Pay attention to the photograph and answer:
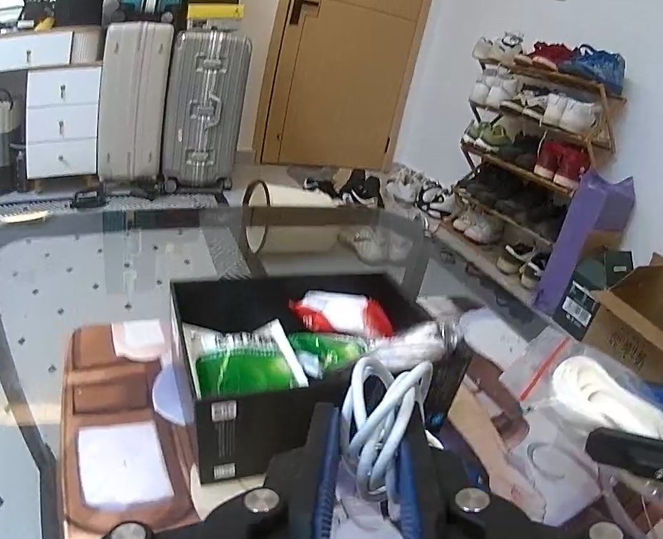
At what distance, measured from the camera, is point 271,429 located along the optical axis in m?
0.225

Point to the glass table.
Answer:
(14, 328)

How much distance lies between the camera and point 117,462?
8.97 inches

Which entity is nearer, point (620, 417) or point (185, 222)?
point (620, 417)

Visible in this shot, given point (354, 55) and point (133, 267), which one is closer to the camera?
point (133, 267)

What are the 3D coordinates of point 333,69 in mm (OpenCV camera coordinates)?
(-7, -1171, 2378)

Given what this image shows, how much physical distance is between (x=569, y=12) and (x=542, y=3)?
175 mm

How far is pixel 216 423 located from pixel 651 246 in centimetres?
169.2

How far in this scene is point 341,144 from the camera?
2.651m

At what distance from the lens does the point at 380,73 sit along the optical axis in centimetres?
249.4

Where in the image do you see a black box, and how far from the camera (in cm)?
[257,421], 21.8 cm

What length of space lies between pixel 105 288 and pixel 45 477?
0.230 meters

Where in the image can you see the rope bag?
(607, 399)

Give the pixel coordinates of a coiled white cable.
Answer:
[383, 413]

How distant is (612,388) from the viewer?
0.180 metres

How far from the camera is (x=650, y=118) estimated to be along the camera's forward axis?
4.191ft

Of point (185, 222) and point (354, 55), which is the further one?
point (354, 55)

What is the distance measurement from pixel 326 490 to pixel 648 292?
1570mm

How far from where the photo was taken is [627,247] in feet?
4.678

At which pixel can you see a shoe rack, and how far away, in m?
[543, 135], 1.553 m

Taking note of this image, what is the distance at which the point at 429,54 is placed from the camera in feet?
7.947

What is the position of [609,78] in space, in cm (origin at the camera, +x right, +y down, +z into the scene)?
(98.0, -71.5, 123.9)
